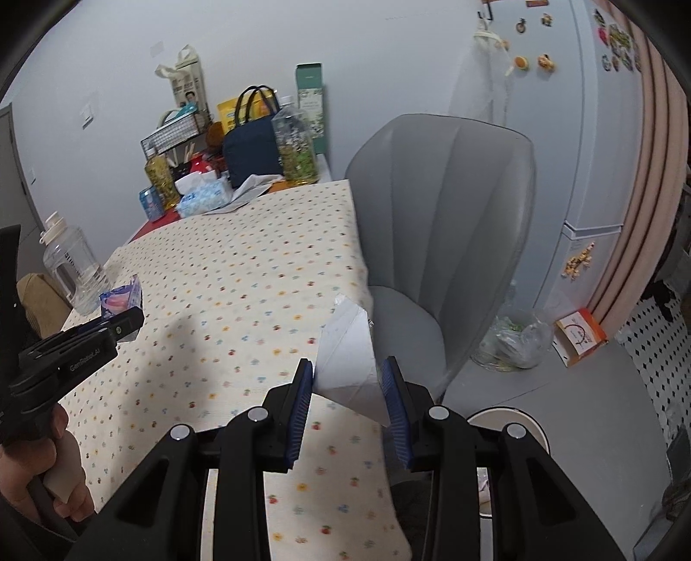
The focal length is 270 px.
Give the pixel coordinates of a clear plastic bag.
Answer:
[514,341]

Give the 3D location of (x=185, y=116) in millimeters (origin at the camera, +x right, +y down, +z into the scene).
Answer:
(-556, -624, 640)

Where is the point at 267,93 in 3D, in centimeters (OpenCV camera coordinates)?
(-24.3, -63.2, 62.6)

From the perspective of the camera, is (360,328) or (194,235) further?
(194,235)

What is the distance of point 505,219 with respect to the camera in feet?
1.165

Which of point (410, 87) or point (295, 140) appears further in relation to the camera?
point (410, 87)

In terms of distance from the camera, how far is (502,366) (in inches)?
36.03

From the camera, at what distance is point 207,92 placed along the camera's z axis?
0.693 metres

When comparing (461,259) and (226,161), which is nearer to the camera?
(461,259)

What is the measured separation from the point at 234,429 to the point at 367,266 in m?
0.682

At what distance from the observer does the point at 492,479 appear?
0.056m

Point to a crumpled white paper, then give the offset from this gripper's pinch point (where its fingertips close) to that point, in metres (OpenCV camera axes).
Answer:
[350, 358], offset (0.001, -0.008, -0.012)

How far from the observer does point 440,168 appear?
0.509 metres

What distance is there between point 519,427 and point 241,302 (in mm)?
321

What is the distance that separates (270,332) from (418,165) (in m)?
0.494

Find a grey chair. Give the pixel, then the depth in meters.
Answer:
(445, 225), 0.530 meters

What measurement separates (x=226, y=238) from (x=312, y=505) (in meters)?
0.458

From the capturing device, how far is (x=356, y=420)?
0.200 m

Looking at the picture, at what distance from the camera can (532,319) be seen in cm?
78.8

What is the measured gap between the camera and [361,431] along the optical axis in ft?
0.636
